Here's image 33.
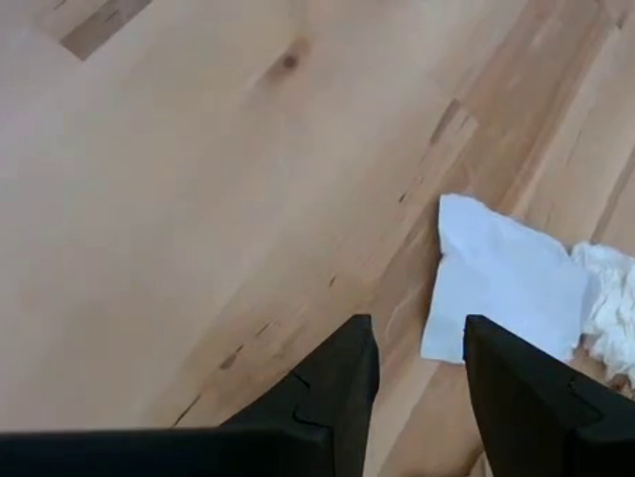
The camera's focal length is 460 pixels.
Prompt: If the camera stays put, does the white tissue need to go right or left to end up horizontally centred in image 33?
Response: Left.

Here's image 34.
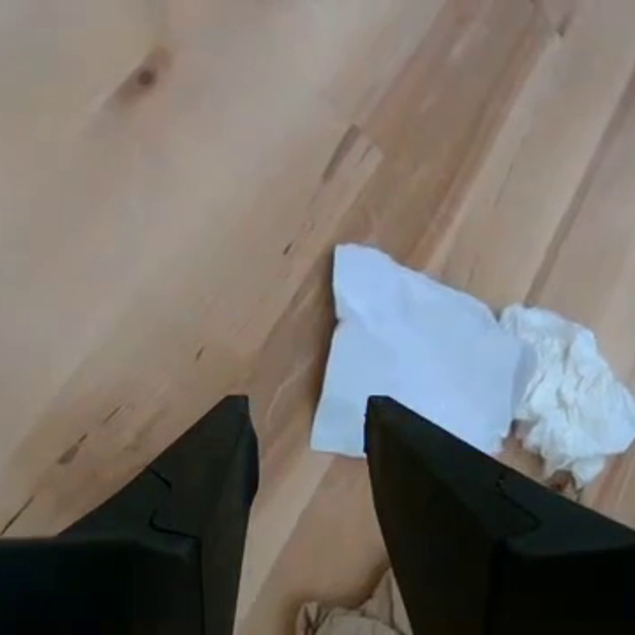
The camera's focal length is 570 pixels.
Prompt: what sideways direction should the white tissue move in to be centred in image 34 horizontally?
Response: Left.

